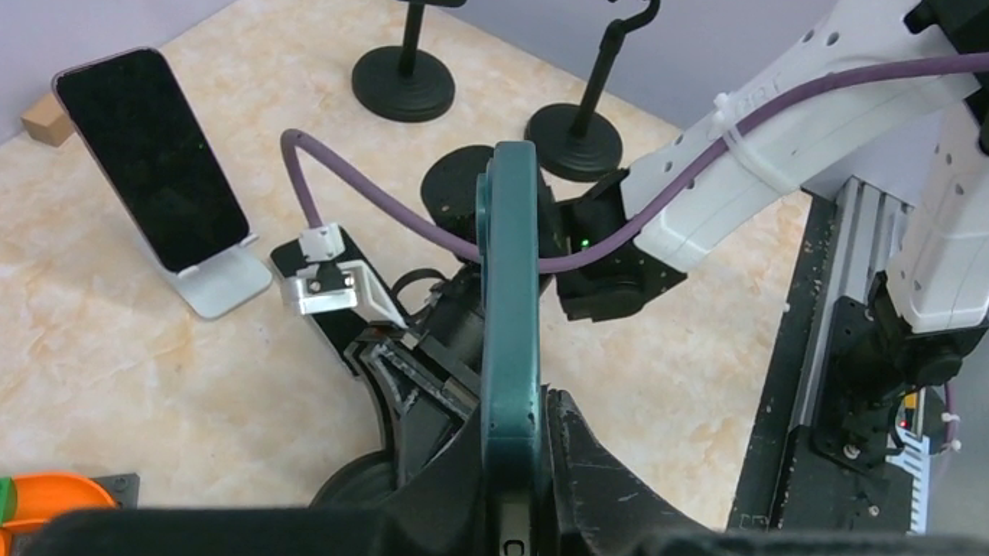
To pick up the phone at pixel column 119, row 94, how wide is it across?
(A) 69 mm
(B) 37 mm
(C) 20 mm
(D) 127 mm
(A) 69 mm

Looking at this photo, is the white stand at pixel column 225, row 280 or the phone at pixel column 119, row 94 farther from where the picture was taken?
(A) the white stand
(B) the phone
(A) the white stand

